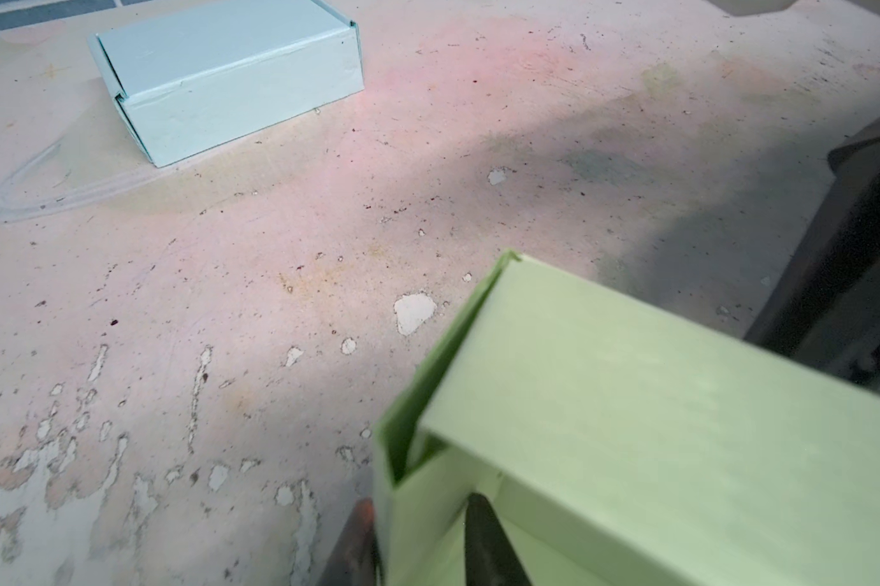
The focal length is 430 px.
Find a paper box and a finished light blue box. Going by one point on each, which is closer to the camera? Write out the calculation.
Paper box: pixel (695, 477), depth: about 5.7 cm
Finished light blue box: pixel (215, 71), depth: about 25.6 cm
Comparison: 5.7 < 25.6
Answer: paper box
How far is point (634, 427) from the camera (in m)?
0.062
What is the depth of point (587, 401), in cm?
6.4
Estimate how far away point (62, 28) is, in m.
0.408
